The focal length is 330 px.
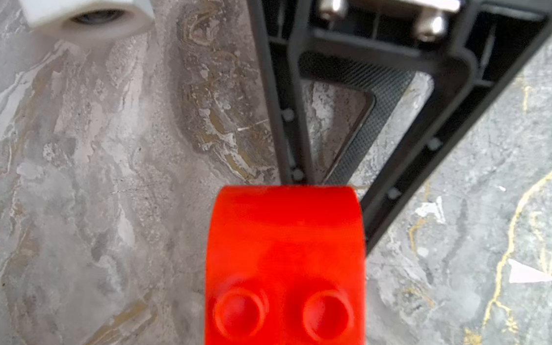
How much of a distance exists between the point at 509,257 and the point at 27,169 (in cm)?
25.3

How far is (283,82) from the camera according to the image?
0.087 metres

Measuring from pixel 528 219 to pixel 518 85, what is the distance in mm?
59

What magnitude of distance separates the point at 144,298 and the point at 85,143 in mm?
87

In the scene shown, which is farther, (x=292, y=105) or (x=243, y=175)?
(x=243, y=175)

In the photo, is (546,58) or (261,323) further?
(546,58)

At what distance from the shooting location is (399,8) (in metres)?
0.070

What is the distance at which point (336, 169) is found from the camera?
0.144m

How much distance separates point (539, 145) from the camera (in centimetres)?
15.1

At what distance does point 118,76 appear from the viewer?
190mm

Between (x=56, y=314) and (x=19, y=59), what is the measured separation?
139mm

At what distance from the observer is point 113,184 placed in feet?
0.594

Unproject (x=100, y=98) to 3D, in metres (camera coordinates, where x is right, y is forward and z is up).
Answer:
(-0.097, 0.190, 0.038)

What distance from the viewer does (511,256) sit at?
0.145 m

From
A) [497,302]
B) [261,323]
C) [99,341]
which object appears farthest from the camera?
[99,341]

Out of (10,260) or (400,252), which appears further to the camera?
(10,260)

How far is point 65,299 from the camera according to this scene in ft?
0.577

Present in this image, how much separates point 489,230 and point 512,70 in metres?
0.100

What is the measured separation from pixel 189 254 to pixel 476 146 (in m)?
0.149

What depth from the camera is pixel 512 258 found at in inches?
5.70

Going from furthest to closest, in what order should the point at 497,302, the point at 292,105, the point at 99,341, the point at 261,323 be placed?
the point at 99,341
the point at 497,302
the point at 292,105
the point at 261,323

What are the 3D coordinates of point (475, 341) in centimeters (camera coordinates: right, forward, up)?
(9.0, 14.2, -7.2)

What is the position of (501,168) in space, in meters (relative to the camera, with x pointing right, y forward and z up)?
(0.106, 0.152, 0.002)
